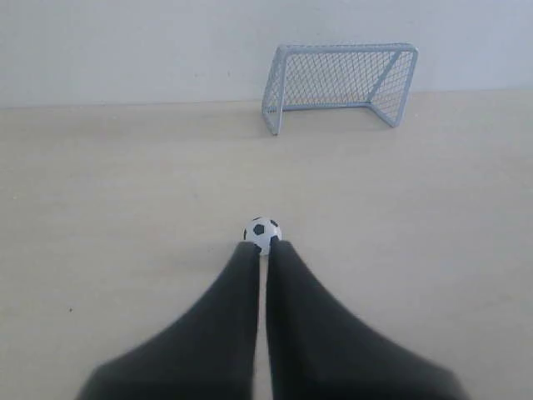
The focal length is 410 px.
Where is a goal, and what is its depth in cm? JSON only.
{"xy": [342, 78], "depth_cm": 66.1}
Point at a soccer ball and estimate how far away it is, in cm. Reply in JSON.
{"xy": [262, 234], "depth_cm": 36.6}
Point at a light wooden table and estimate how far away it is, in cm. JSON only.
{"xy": [100, 208], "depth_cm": 42.6}
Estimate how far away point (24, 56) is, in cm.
56.8
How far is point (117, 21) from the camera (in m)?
0.564
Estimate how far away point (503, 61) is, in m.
0.739
